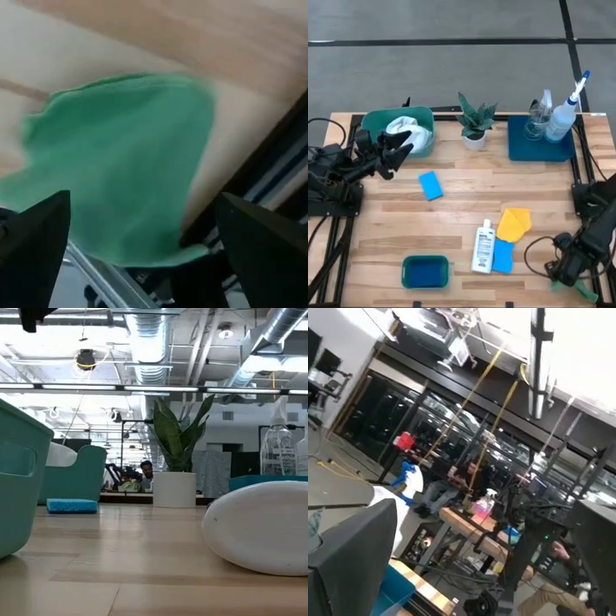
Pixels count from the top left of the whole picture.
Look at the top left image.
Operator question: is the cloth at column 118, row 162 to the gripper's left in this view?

Yes.

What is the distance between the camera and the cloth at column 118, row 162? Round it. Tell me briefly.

About 17 centimeters.

